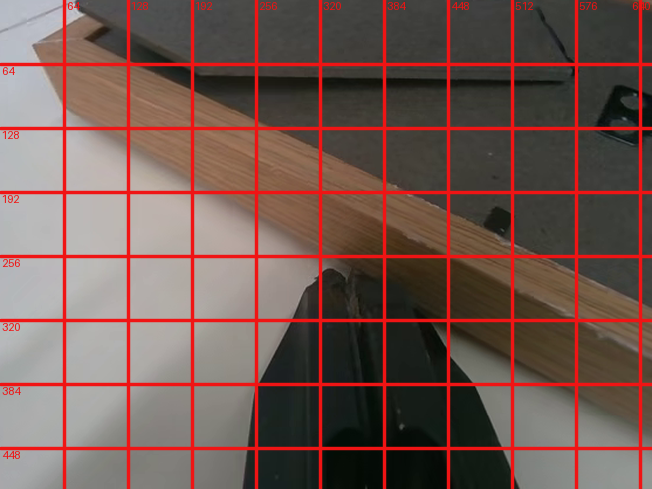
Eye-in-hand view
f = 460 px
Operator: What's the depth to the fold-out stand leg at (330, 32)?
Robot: Approximately 113 millimetres.
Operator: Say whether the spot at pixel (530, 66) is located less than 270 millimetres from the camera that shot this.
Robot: yes
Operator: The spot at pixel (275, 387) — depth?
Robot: It's 64 millimetres away.
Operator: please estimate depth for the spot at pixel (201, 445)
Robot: 84 millimetres or so.
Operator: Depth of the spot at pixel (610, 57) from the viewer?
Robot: Its depth is about 127 millimetres.
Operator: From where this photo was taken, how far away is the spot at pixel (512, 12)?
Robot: Its depth is about 134 millimetres.
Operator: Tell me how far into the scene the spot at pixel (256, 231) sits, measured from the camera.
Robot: 114 millimetres, roughly.
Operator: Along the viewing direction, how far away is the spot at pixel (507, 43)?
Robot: Depth: 122 millimetres.
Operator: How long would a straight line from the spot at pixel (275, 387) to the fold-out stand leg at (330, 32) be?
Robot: Around 88 millimetres, point to point.
